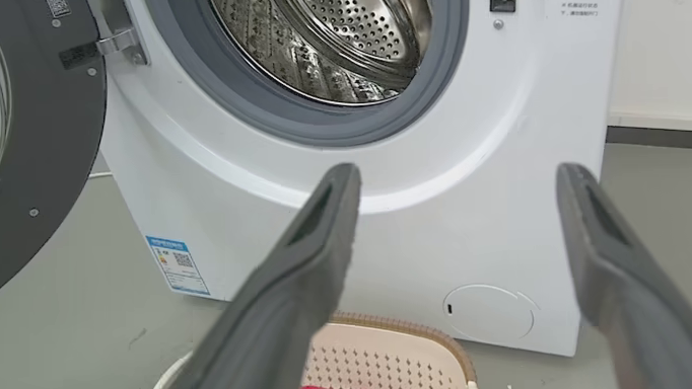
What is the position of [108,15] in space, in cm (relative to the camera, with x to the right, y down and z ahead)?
(-24.7, -19.0, 56.8)

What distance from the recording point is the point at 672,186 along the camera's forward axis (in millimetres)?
865

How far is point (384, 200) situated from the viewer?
579mm

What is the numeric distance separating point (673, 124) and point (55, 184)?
1.023 meters

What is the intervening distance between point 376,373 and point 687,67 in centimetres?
80.5

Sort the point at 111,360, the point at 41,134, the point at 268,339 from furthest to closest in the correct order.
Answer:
1. the point at 111,360
2. the point at 41,134
3. the point at 268,339

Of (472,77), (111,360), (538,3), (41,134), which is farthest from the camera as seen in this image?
(111,360)

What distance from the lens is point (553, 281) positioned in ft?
1.799

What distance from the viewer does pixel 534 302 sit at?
580 mm

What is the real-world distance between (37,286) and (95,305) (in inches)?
5.66

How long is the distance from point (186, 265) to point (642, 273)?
2.523 feet

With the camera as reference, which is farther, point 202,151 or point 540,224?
point 202,151

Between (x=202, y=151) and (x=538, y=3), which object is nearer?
(x=538, y=3)

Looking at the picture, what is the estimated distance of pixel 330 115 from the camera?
571mm

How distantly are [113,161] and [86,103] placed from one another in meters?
0.149

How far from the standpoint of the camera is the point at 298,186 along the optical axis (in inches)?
24.60

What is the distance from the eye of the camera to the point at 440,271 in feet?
1.983

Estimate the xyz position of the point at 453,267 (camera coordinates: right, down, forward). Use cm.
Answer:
(12.5, 8.8, 59.3)

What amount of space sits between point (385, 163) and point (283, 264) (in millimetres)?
472

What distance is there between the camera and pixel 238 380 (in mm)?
72

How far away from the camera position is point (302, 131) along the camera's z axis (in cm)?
57.6

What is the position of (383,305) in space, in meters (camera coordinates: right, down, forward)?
(0.049, 0.146, 0.680)

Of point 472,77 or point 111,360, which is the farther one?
point 111,360
